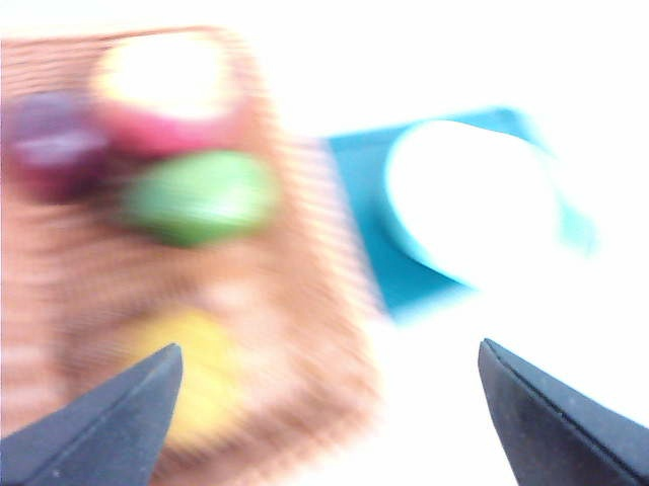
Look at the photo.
<question>the camera and the spot at pixel <303, 346> more than 200 millimeters apart? (yes/no)</question>
<answer>Yes.</answer>
<question>the camera and the spot at pixel <594, 119> more than 1200 millimeters apart? (yes/no)</question>
<answer>No.</answer>
<question>the camera and the spot at pixel <133, 24> more than 200 millimeters apart? (yes/no)</question>
<answer>Yes.</answer>
<question>the camera and the spot at pixel <270, 151> more than 400 millimeters apart? (yes/no)</question>
<answer>No.</answer>
<question>the camera and the spot at pixel <212, 250> more than 560 millimeters apart? (yes/no)</question>
<answer>No.</answer>
<question>the camera and the spot at pixel <316, 143> more than 700 millimeters apart? (yes/no)</question>
<answer>No.</answer>
<question>Report the depth value at the spot at pixel <587, 72>. Use mm.</question>
<answer>530 millimeters.</answer>
